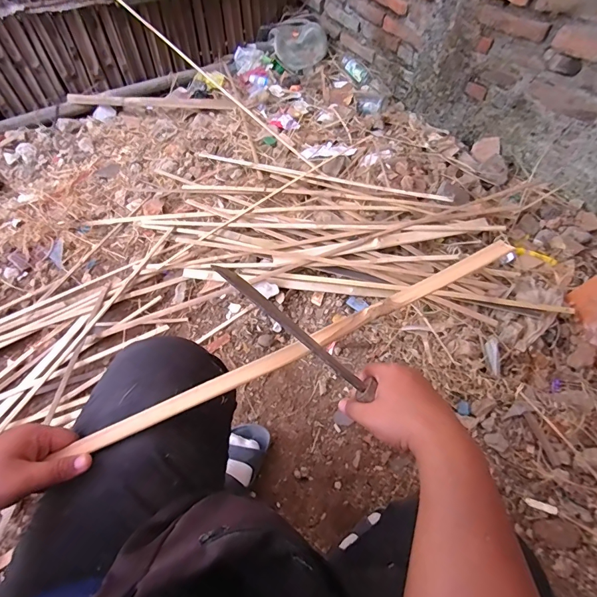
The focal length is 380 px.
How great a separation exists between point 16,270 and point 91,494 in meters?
0.93

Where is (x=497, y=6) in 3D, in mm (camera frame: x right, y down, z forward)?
(568, -833, 1095)

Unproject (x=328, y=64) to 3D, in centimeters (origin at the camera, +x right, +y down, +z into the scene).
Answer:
(12.4, -95.7, 157.2)

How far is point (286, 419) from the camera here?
852mm

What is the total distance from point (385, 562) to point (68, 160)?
56.90 inches

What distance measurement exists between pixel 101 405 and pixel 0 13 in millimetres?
1360

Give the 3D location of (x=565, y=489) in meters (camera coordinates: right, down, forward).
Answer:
(0.538, 0.385, 0.774)

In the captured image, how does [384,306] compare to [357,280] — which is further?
[357,280]

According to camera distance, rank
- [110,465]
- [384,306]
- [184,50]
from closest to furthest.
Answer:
1. [110,465]
2. [384,306]
3. [184,50]

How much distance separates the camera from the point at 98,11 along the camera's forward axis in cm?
127.5

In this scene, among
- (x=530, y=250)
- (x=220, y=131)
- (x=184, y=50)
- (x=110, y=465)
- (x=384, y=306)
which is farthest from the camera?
(x=184, y=50)

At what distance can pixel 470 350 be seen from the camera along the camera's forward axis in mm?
879

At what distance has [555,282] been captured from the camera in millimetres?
974

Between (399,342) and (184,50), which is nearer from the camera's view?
(399,342)

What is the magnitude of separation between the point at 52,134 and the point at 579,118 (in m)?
1.65

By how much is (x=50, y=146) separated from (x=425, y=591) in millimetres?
1560

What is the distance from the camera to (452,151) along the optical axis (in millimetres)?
1280

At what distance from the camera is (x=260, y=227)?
108.7cm

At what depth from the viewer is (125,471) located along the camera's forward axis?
0.40 metres

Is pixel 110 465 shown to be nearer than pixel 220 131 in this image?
Yes

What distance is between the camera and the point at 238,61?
158.1 centimetres

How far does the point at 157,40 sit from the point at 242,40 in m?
0.36

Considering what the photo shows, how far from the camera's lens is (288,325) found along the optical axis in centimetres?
43.1
